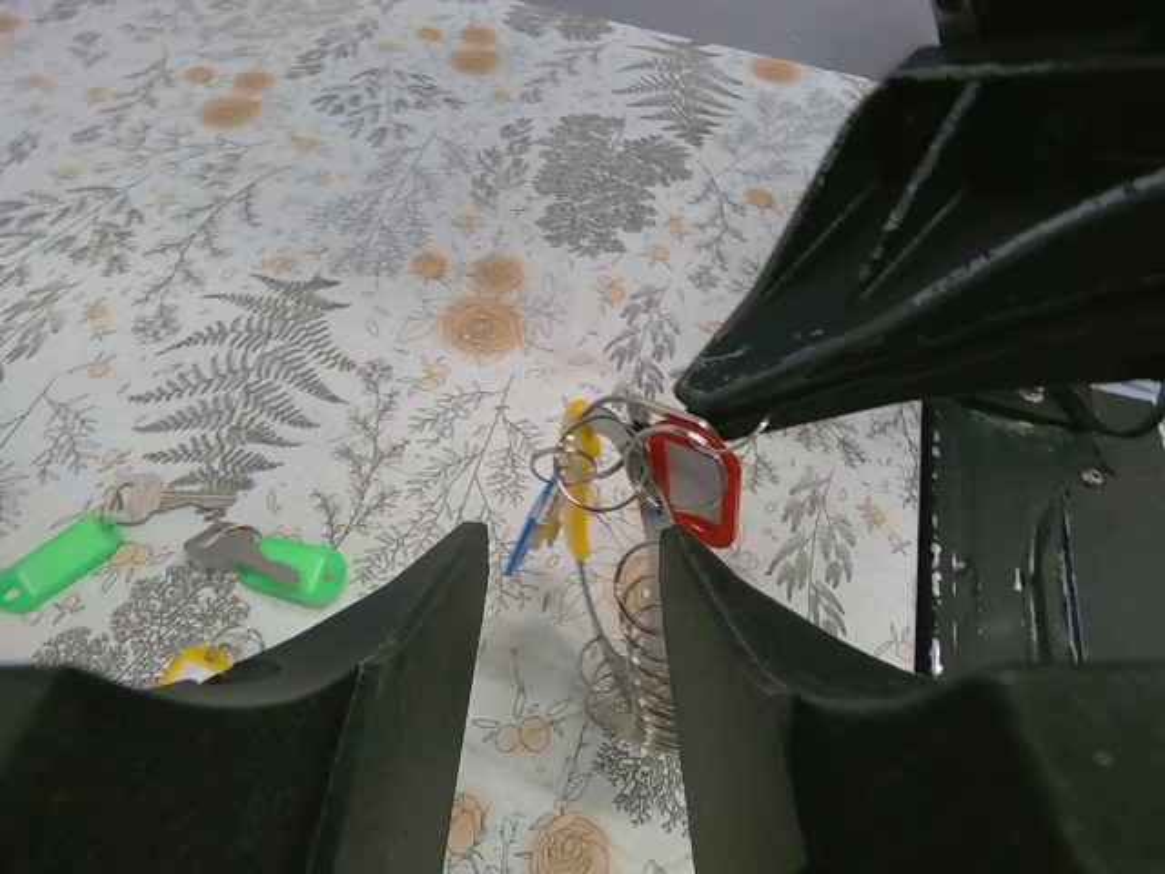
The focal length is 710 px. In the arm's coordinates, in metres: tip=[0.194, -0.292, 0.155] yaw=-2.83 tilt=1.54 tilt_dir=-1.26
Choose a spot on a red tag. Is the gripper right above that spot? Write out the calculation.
Red tag: at (701, 492)
Where the gripper would land: (545, 730)
Gap right in the picture ≈ 0.028 m
Gap up in the picture ≈ 0.009 m
Picture right, in the arm's axes = (cos(yaw), sin(yaw)) = (cos(-2.83), sin(-2.83)) = (-0.952, -0.307)
Picture up, in the arm's axes = (-sin(yaw), cos(yaw)) = (0.307, -0.952)
Move = gap right · picture right + gap up · picture up = 0.028 · (-0.952, -0.307) + 0.009 · (0.307, -0.952) = (-0.024, -0.017) m
Goal = tip + move = (0.194, -0.292) + (-0.024, -0.017) = (0.170, -0.309) m
Length of the move = √((-0.024)² + (-0.017)²) = 0.029 m
Lined up (within 0.02 m)? 0.029 ≥ 0.02, so no
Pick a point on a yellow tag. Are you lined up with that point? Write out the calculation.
Yellow tag: at (201, 660)
Where the gripper would land: (545, 730)
Gap right in the picture ≈ -0.128 m
Gap up in the picture ≈ 0.020 m
Picture right, in the arm's axes = (cos(yaw), sin(yaw)) = (cos(-2.83), sin(-2.83)) = (-0.952, -0.307)
Picture up, in the arm's axes = (-sin(yaw), cos(yaw)) = (0.307, -0.952)
Move = gap right · picture right + gap up · picture up = -0.128 · (-0.952, -0.307) + 0.020 · (0.307, -0.952) = (0.128, 0.020) m
Goal = tip + move = (0.194, -0.292) + (0.128, 0.020) = (0.322, -0.272) m
Length of the move = √(0.128² + 0.020²) = 0.130 m
Lined up (within 0.02 m)? 0.130 ≥ 0.02, so no
